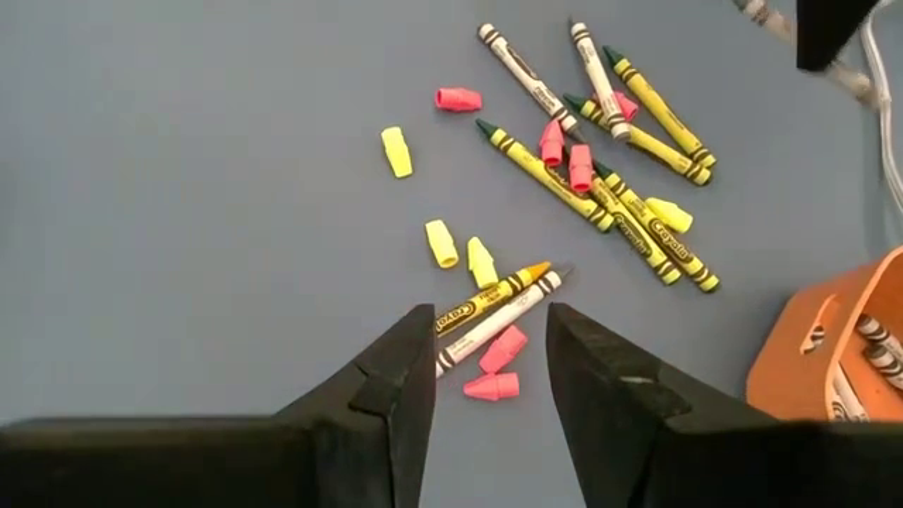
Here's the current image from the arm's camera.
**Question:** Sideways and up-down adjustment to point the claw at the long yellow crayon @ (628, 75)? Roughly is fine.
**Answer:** 9 cm to the right, 6 cm up.

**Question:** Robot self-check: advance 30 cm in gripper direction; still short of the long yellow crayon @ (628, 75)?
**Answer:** No.

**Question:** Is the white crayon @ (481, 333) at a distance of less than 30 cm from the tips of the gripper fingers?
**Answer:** Yes.

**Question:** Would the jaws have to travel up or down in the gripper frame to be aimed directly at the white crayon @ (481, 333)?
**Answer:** Down.

